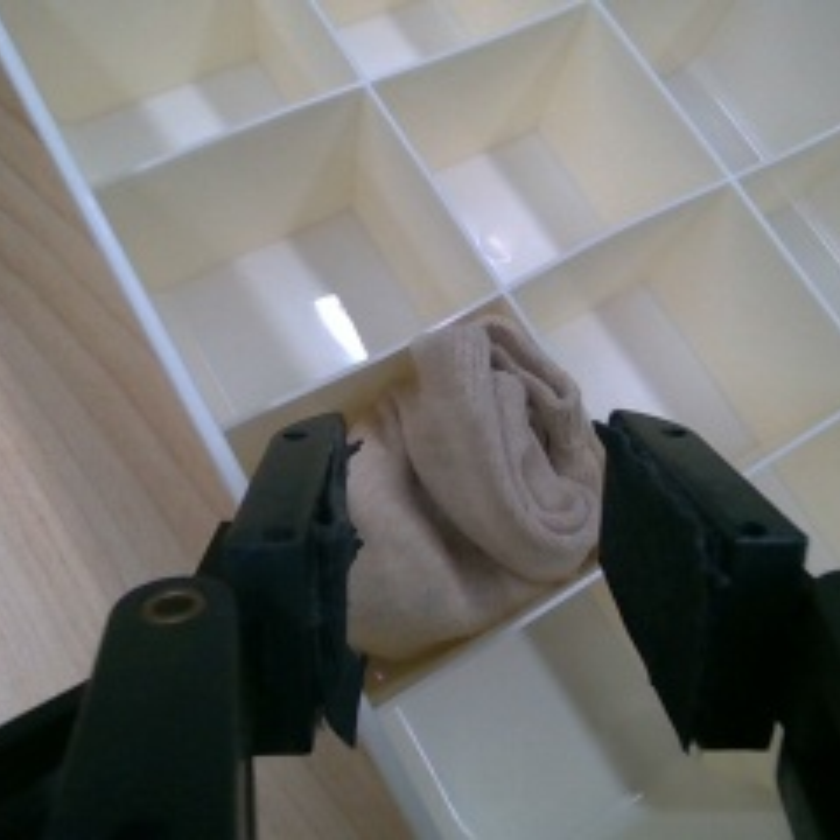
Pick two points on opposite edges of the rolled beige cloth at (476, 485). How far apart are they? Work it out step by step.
Physical size ≈ 6.0 cm
Endpoints: (476, 323), (476, 631)
Size in the image = 631 - 323 = 308 px
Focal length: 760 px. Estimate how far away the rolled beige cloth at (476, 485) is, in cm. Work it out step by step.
Depth = focal length · physical size / size in the image = 760 · 6.0 / 308 = 14.8 cm
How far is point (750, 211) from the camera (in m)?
0.171
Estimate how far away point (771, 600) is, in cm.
6.9
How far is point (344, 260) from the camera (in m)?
0.204
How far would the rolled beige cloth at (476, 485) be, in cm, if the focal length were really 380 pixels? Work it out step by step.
Depth = focal length · physical size / size in the image = 380 · 6.0 / 308 = 7.4 cm
